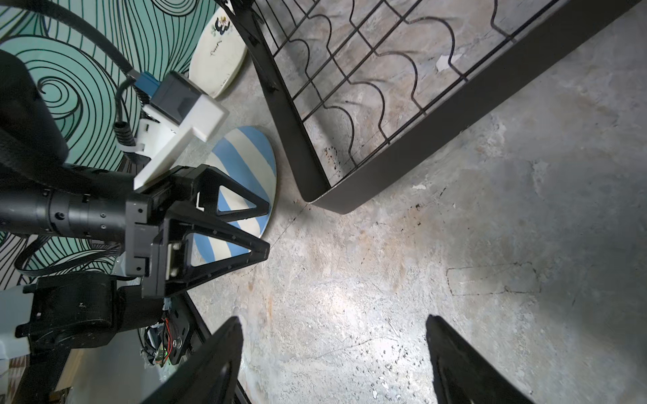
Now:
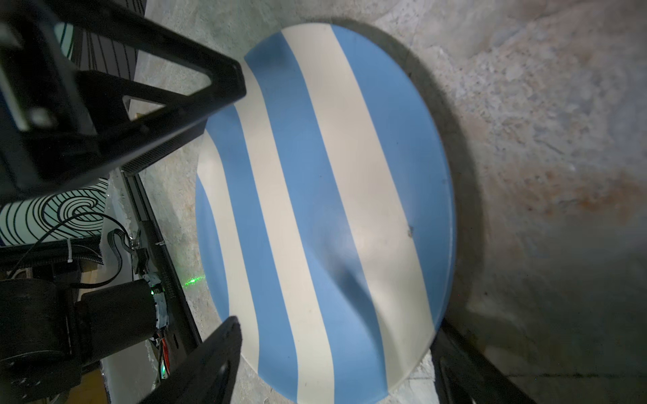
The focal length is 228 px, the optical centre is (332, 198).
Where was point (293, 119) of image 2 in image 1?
[243, 159]
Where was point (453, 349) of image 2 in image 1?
on the gripper
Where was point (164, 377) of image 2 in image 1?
on the gripper
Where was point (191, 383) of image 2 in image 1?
on the gripper
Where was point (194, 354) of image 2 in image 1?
on the gripper
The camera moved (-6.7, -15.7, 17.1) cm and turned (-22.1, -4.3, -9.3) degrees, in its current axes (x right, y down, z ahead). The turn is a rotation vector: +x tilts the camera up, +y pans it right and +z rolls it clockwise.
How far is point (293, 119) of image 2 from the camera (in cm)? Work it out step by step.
Match in image 1: (243, 159)
Lens distortion: small
Corrected for the turn = (243, 159) rotated by (22.1, 4.3, 9.3) degrees = (265, 44)
Disparity in y = 44 - 119 = -75 px
Pixels from centre = 44 - 198 = -154 px
Depth = (focal length · move down - pixels from centre · move ahead) / disparity = (228 · (-15.7) - (-154) · 17.1) / (-75) = (-3579.6 - (-2633.4)) / (-75) = -946.2 / (-75) = 12.6 cm
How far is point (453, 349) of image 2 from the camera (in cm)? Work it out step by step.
Match in image 1: it moves with the camera, so can't triangulate
Depth ≈ 7.7 cm
